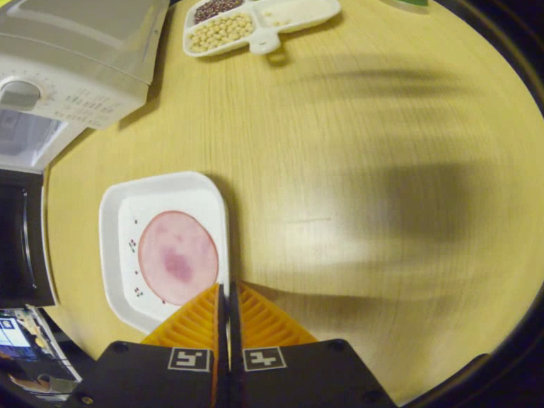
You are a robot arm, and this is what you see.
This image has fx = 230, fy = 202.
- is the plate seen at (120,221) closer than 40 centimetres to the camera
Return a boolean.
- true
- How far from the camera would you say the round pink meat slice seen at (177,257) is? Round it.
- about 16 centimetres
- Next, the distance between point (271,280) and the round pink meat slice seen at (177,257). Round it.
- about 8 centimetres
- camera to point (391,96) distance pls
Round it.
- about 11 centimetres
